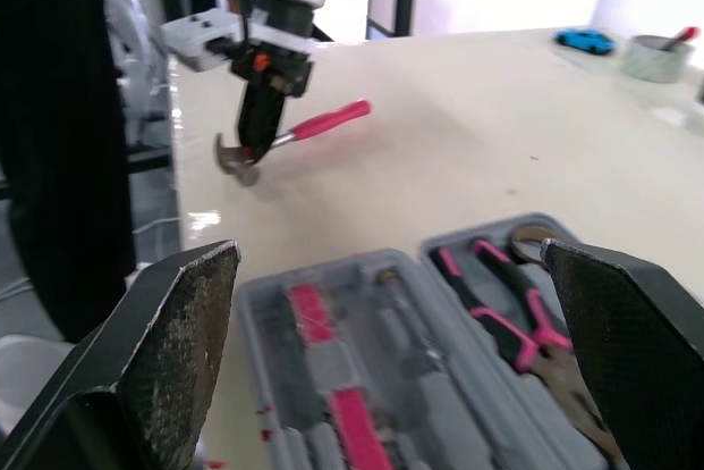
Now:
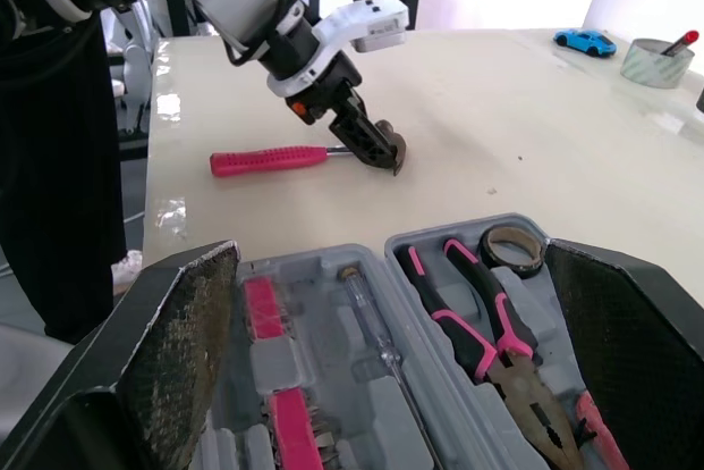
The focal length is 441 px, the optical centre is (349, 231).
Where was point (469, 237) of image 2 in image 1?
[497, 237]
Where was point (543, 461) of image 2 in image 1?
[591, 444]
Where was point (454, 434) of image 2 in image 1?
[505, 423]
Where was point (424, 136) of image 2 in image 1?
[440, 141]
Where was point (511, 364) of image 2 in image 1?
[551, 356]
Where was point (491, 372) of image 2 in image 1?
[533, 365]
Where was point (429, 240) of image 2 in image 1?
[459, 241]
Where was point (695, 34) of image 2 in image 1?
[695, 30]
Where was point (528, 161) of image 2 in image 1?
[541, 160]
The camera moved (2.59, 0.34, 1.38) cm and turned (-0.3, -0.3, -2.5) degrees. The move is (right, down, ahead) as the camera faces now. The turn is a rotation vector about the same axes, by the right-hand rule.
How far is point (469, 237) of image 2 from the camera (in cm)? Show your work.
Match in image 1: (497, 237)
Lens distortion: small
With the camera's turn undone = (497, 237) rotated by (0.3, 0.3, 2.5) degrees = (499, 241)
Disparity in x = 499 - 469 = 30 px
Pixels from centre = 499 - 349 = 150 px
Depth = (focal length × move right - pixels from centre × move ahead) / disparity = (441 × 2.59 - 150 × 1.38) / 30 = (1142.19 - 207) / 30 = 935.19 / 30 = 31.2 cm
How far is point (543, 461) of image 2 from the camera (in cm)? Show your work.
Match in image 1: (591, 444)
Lens distortion: small
With the camera's turn undone = (591, 444) rotated by (0.3, 0.3, 2.5) degrees = (584, 452)
Disparity in x = 584 - 543 = 41 px
Pixels from centre = 584 - 349 = 235 px
Depth = (focal length × move right - pixels from centre × move ahead) / disparity = (441 × 2.59 - 235 × 1.38) / 41 = (1142.19 - 324.3) / 41 = 817.89 / 41 = 19.9 cm
